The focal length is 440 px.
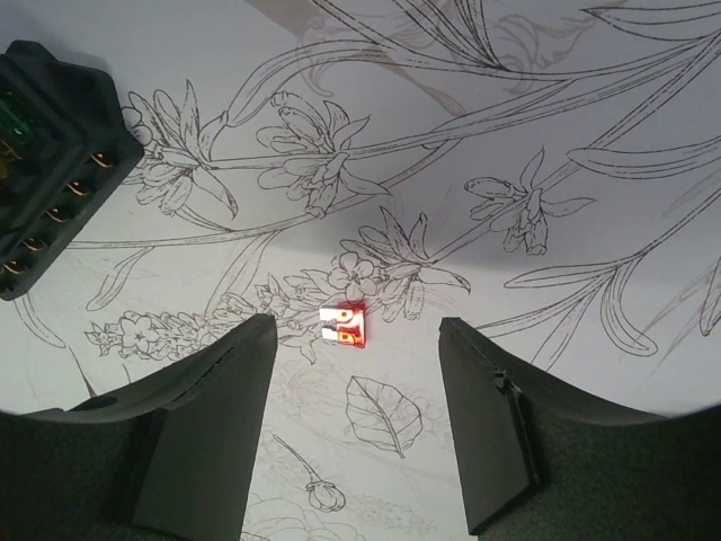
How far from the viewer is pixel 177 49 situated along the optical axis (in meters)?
0.15

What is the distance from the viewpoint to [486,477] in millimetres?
95

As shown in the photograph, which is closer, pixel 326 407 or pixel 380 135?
pixel 380 135

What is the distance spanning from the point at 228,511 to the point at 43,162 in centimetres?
12.4

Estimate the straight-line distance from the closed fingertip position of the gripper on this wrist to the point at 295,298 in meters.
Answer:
0.04

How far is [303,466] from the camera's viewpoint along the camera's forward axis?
218mm

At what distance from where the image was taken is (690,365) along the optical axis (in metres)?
0.18

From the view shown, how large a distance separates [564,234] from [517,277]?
2.4 cm

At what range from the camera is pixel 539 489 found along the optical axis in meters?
0.07

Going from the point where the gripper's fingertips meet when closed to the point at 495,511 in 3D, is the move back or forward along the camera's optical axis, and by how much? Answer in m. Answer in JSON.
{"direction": "back", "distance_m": 0.061}

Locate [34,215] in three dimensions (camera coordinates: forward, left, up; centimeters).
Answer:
(15.6, 11.7, 2.0)

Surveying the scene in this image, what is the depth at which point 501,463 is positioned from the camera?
0.08 metres

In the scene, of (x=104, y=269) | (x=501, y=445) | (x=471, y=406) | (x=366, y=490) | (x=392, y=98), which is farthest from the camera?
(x=366, y=490)

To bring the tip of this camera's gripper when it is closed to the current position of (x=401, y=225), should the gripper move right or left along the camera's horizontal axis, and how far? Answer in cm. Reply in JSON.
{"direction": "right", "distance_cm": 2.0}

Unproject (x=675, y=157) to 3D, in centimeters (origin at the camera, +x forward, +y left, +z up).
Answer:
(15.3, -10.9, 4.0)

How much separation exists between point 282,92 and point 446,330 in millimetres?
100

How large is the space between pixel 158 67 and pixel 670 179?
0.19 m

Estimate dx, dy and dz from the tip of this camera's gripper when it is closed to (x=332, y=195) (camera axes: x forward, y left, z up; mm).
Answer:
(18, 6, 47)

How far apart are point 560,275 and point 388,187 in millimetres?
75

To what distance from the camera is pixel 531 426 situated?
0.234 ft

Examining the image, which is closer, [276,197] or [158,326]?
[276,197]

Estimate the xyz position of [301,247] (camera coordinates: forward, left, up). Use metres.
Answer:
(0.176, 0.025, 0.010)

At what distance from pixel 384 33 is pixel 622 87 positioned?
8.1cm

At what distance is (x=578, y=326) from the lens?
17.9cm

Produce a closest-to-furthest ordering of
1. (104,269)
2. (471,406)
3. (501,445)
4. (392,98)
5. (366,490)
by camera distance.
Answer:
(501,445) → (471,406) → (392,98) → (104,269) → (366,490)

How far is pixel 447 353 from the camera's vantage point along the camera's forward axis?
13.8cm

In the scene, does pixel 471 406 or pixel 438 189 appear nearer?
pixel 471 406
